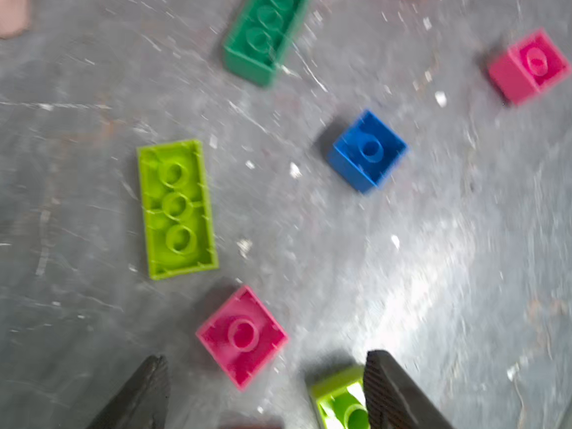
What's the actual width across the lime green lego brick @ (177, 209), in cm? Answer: 3.3 centimeters.
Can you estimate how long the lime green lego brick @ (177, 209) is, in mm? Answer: 63 millimeters.
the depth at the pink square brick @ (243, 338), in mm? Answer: 159 millimeters.
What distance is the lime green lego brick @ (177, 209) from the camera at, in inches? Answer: 6.8 inches.
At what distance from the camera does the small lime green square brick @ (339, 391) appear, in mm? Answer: 155 millimeters.
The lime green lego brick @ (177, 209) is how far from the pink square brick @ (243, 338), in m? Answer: 0.068 meters.
